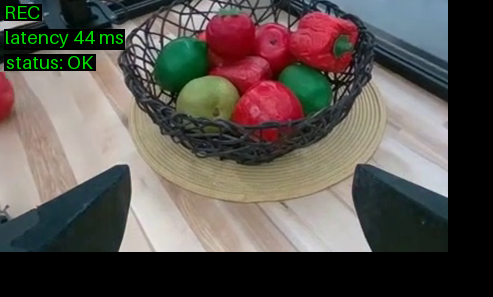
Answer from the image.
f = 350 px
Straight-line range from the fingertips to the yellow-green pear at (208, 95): 31.8 centimetres.
